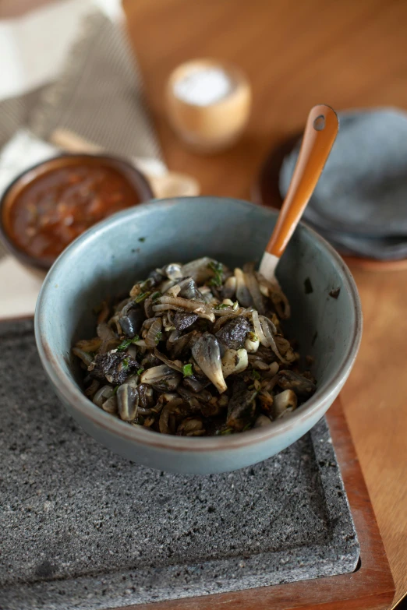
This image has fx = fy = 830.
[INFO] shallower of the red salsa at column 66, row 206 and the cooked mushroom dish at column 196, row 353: The cooked mushroom dish
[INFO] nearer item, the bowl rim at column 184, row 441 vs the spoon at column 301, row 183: The bowl rim
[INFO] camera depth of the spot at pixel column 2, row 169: 62.7 cm
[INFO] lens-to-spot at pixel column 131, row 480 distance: 42.6 cm
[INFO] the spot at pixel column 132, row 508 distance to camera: 41.6 cm
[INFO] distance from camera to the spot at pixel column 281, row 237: 44.0 cm
